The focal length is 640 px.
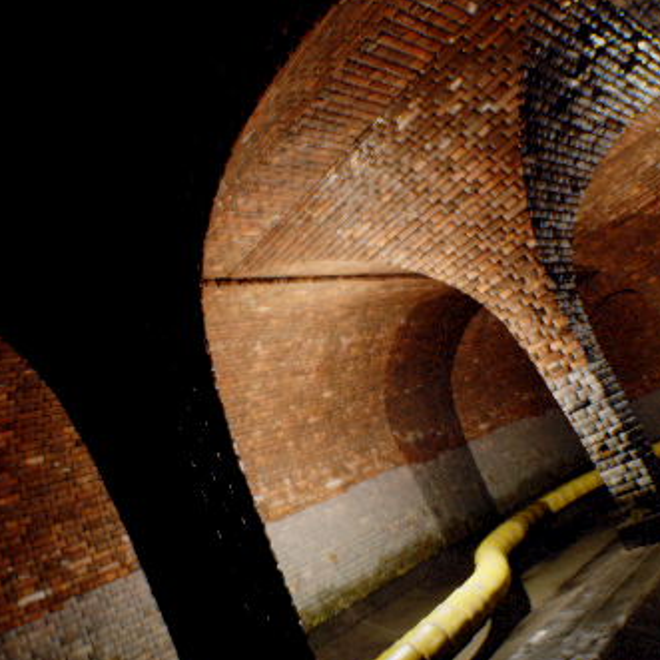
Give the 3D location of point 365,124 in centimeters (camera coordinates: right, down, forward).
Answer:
(30, -176, 574)

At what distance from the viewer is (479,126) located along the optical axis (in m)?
5.98

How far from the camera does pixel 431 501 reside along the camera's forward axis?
11.8 metres

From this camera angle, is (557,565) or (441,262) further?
(557,565)

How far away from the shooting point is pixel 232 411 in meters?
9.20

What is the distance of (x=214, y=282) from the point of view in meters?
7.08

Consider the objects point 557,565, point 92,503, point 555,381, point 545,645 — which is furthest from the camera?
point 557,565

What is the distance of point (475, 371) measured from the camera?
14.5 meters

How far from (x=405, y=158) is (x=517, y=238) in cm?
142

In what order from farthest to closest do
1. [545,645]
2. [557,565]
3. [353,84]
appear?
[557,565]
[353,84]
[545,645]

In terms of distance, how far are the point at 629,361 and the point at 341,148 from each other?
1296 cm

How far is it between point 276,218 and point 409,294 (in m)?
4.46

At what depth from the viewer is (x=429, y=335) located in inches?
502

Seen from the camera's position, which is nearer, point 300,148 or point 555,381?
point 300,148

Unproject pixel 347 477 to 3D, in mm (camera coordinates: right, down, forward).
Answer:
(287, 2520, 10647)

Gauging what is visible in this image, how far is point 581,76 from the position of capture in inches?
249

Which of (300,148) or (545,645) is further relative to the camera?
(300,148)

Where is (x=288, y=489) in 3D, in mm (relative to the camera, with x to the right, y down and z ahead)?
(-663, 2486, 9677)

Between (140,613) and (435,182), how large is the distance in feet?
19.4

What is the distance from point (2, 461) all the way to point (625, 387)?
14623 millimetres

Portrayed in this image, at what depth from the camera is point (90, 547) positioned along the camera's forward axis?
7.29m

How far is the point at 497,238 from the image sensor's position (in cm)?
669

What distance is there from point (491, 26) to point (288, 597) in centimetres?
449
